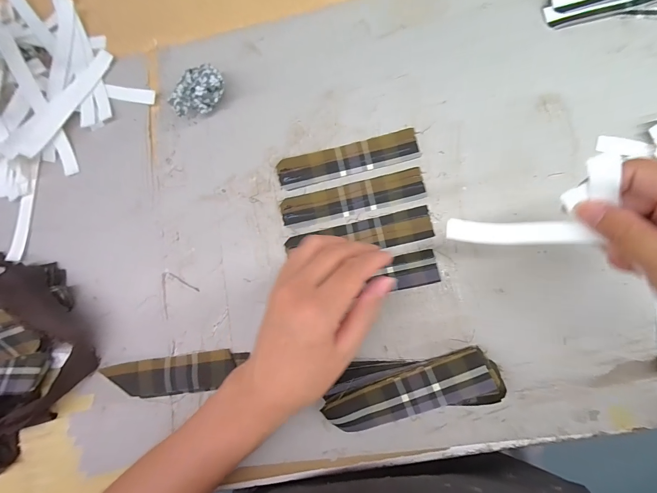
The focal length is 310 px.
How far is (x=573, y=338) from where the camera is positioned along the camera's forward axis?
0.269m

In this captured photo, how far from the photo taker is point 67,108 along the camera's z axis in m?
0.338

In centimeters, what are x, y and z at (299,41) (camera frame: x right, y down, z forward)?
(-3.2, -22.1, 33.3)

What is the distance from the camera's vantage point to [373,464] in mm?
275

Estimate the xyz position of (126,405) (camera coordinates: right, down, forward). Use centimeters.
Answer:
(-19.8, 15.6, 30.4)

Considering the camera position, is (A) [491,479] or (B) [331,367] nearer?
(B) [331,367]

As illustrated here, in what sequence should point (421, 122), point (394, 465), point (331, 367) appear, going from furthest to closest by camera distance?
point (421, 122) → point (394, 465) → point (331, 367)

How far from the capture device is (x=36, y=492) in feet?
0.984

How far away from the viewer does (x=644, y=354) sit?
0.258 metres

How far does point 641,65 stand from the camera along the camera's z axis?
29.3 cm

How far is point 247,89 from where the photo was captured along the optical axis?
0.331m

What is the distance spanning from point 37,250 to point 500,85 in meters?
0.513

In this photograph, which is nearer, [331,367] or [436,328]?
[331,367]

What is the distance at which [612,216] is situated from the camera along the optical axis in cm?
18.6

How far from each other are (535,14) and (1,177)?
1.932ft

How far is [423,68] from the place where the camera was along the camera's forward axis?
31.6 cm

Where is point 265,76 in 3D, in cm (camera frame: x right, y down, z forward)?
(-6.7, -18.2, 33.1)

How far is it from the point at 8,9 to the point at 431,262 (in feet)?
1.805

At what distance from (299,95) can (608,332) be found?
361mm

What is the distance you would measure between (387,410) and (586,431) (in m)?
0.165

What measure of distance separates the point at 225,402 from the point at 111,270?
0.707 feet

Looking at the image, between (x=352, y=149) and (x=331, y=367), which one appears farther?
(x=352, y=149)

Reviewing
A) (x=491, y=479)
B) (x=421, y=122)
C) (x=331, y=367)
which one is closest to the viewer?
(x=331, y=367)
